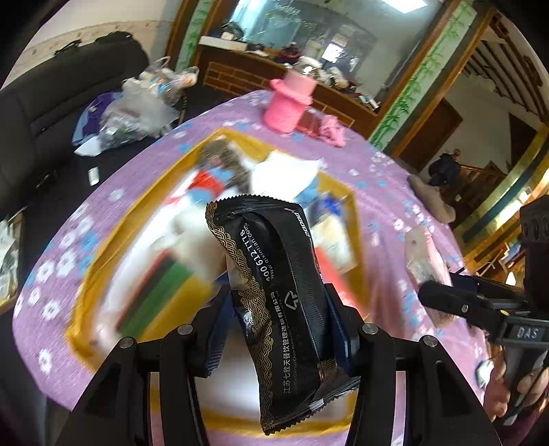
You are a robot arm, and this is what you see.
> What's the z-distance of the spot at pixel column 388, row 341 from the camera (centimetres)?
About 6.6cm from the camera.
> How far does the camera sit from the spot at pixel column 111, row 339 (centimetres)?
About 11.4cm.
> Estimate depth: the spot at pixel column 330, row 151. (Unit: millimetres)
Approximately 498mm.
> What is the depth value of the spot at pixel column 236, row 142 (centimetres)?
The depth is 30.0cm.
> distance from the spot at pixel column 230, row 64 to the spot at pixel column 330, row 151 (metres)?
They're about 0.992m apart.
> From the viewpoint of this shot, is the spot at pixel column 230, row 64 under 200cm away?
yep
